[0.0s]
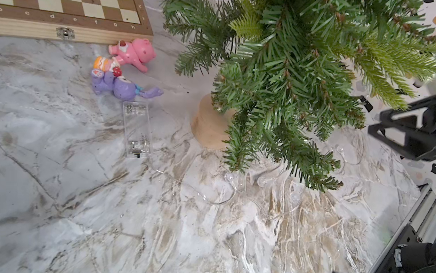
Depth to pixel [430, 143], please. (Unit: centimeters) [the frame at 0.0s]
27.4 cm
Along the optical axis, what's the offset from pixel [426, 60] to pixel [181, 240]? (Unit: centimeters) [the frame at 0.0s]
10.2 cm
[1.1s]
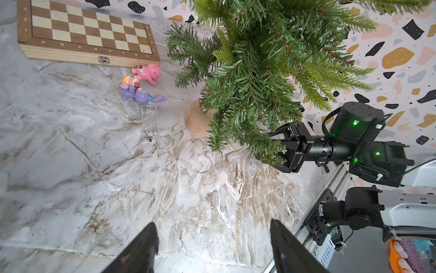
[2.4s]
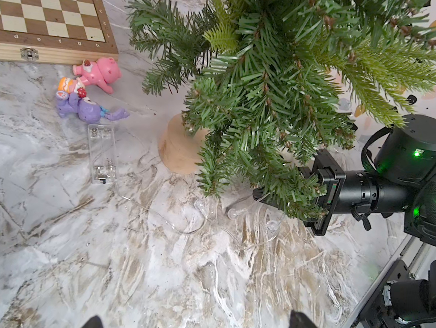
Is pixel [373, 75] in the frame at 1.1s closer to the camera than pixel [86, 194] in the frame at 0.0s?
no
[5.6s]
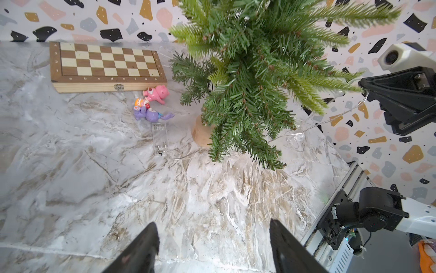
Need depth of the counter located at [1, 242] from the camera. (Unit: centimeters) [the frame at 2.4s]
24.1 cm
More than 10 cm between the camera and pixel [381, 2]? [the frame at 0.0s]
yes
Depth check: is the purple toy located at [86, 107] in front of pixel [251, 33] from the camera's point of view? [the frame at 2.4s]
no
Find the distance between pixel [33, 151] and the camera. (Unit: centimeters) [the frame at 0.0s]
30.3 cm
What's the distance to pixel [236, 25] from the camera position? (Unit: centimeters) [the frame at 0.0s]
18.4 cm
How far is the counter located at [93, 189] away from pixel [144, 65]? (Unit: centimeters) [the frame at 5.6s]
31.2 cm
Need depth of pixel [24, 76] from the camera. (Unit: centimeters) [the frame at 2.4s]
33.5 cm
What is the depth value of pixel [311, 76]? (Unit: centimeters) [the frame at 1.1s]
21.0 cm
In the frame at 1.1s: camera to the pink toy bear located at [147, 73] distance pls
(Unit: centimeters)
36.4 cm
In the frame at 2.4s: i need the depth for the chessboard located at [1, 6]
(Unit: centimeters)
33.0 cm
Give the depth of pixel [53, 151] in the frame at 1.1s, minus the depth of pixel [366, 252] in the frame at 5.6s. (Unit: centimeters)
-21.1 cm
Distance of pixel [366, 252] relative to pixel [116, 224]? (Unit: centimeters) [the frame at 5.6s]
68.3 cm
